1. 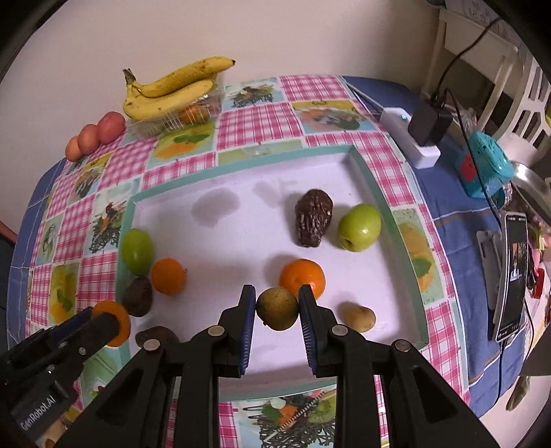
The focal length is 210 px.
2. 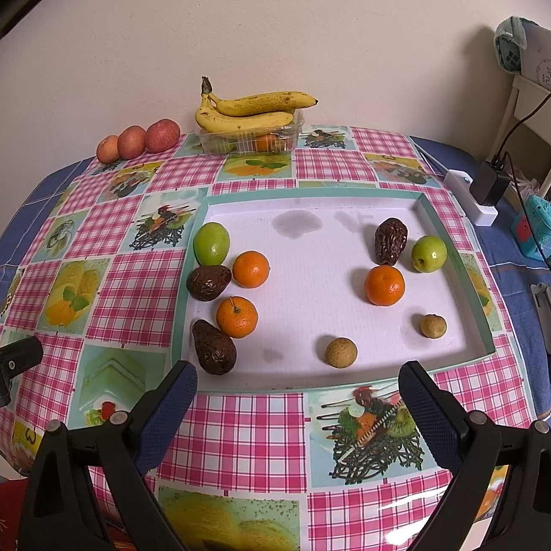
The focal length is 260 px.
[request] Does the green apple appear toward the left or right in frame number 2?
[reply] Right
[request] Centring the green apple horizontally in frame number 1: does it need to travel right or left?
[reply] Right
